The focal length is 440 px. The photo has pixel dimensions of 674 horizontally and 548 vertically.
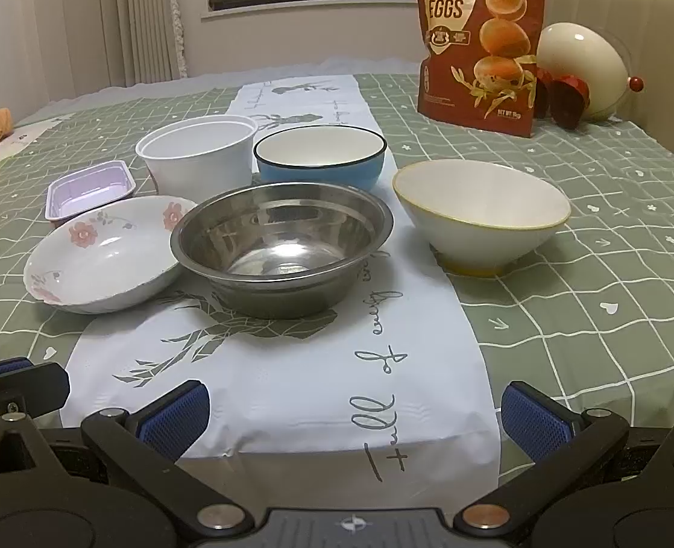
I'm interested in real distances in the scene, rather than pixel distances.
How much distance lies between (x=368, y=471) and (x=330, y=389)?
58 mm

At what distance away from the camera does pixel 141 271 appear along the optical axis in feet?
1.29

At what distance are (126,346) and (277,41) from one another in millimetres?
2282

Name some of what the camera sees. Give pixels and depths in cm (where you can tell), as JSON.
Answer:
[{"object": "small purple tray", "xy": [90, 190], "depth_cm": 57.7}, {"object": "white plastic tub", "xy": [198, 154]}, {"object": "blue bowl", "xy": [319, 157]}, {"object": "floral white plate", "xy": [104, 251], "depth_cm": 43.0}, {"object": "red quail-egg bag", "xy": [481, 34], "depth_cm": 67.0}, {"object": "steel bowl", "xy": [282, 245], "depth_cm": 39.7}]

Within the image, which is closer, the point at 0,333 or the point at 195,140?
the point at 0,333

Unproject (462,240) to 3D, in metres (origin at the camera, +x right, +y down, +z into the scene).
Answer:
(0.093, -0.025, 0.326)

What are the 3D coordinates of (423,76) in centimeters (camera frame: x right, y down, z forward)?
(16.4, -38.0, 79.6)

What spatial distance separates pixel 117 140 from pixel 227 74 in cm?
70.1

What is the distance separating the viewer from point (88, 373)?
0.29 m

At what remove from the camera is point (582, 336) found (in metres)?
0.29

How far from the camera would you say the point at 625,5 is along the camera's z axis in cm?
73.3

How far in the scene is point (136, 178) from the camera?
0.61 meters

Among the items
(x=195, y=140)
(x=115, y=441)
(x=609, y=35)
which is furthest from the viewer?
(x=609, y=35)

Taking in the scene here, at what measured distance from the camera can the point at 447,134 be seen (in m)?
0.69

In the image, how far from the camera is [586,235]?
1.308 ft

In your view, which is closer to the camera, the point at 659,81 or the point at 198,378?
the point at 198,378

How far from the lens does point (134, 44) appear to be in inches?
83.53

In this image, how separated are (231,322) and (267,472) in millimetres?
123
